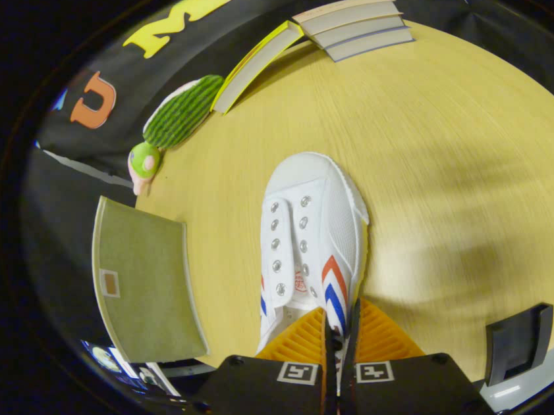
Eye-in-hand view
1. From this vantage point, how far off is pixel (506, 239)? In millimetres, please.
91
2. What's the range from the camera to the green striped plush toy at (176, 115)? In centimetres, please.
47.7
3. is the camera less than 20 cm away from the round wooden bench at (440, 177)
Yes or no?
Yes.
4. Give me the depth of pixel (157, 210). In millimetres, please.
580
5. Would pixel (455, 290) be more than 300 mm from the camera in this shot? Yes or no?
No.
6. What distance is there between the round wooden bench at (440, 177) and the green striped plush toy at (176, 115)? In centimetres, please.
58.7
